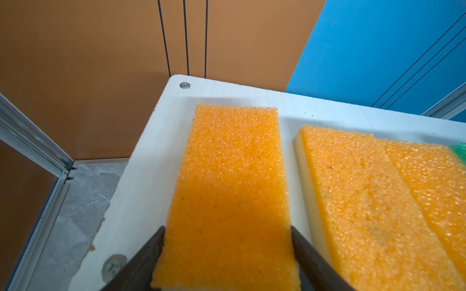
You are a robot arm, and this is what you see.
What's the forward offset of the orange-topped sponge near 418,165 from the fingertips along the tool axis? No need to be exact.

5 centimetres.

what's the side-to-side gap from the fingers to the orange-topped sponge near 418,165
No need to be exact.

Right by 16 centimetres.

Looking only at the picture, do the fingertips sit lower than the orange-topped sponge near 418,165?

Yes.

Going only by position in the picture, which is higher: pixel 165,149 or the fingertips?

Pixel 165,149.

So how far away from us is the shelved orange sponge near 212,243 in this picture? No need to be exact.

8 centimetres.

